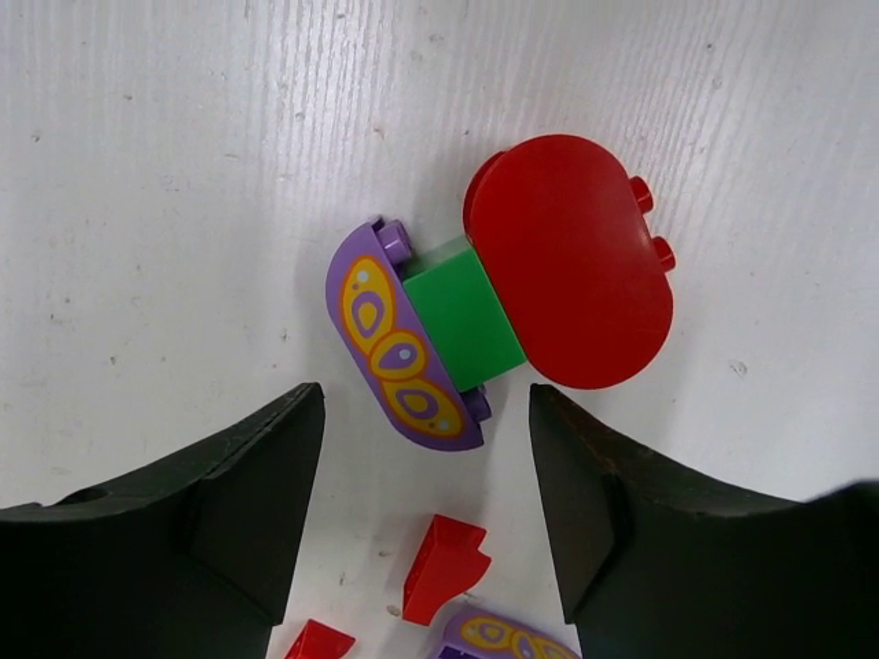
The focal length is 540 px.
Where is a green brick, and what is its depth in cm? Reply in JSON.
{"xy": [466, 313], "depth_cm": 12.8}
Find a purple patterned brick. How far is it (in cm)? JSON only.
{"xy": [501, 639], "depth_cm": 17.8}
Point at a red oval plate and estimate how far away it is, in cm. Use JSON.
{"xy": [577, 262], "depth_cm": 12.5}
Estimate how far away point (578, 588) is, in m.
0.09
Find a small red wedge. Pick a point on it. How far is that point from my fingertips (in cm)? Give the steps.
Where the fingertips would meet: at (422, 395), depth ≈ 14.9 cm
Small red wedge: at (442, 566), depth ≈ 16.8 cm
Ahead = object depth − fingertip depth = 16.8 − 14.9 = 1.9 cm
Right of the fingertips ≈ 0.6 cm
Down from the fingertips ≈ 5.6 cm
Total distance = √(ahead² + right² + down²) = √(1.9² + 0.6² + 5.6²) = 5.9 cm
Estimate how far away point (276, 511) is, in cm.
10.8
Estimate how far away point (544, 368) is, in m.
0.13
